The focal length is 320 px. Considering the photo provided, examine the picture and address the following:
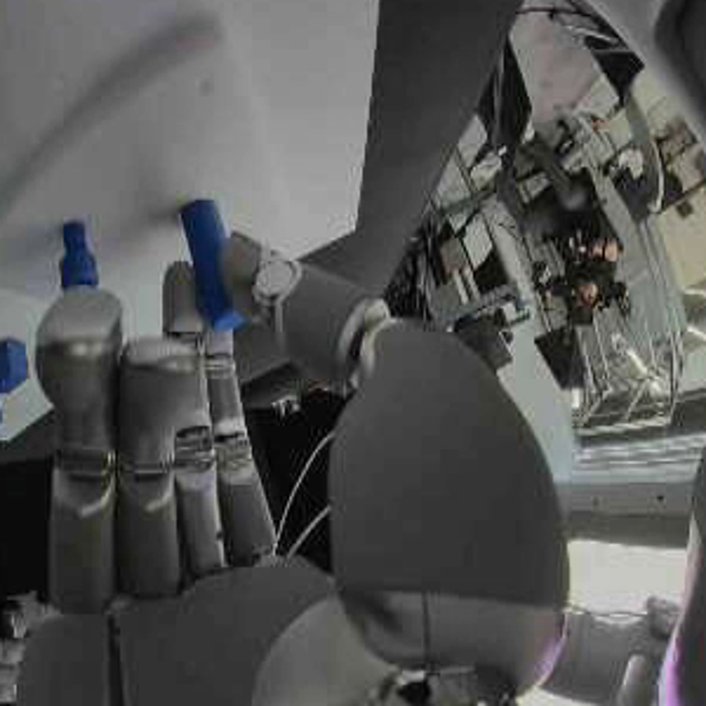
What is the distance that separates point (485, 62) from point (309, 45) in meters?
0.101

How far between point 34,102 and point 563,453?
425.8 cm

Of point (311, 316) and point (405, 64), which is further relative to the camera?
point (405, 64)

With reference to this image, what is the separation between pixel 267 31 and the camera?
0.076 m

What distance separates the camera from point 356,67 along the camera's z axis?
0.344 feet

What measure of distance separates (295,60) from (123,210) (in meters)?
0.077

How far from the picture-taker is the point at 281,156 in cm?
12.8

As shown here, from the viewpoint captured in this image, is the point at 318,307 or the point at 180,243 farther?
the point at 180,243

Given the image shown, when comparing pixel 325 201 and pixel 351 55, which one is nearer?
pixel 351 55

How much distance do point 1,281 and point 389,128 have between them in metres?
0.191

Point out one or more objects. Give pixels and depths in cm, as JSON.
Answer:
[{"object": "blue peg", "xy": [208, 264], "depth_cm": 11.1}]

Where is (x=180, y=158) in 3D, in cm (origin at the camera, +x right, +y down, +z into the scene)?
(-5.8, -5.7, 9.3)

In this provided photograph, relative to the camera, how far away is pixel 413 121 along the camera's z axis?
0.156 metres

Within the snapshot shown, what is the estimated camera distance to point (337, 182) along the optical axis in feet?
0.560

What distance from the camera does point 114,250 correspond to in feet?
0.356

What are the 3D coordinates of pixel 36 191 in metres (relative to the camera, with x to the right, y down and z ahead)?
(-0.095, -0.044, 0.061)

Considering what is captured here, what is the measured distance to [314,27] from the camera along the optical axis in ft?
0.268

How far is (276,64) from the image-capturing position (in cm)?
8.8
